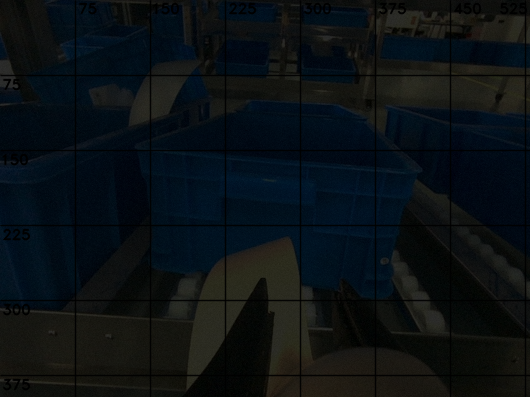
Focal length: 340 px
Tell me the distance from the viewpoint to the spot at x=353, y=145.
29.1 in
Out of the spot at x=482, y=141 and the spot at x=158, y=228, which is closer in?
The spot at x=158, y=228
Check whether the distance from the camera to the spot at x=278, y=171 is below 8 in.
No
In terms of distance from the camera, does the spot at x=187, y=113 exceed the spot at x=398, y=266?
Yes
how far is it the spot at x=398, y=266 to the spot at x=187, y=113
22.8 in
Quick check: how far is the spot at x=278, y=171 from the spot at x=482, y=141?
20.5 in
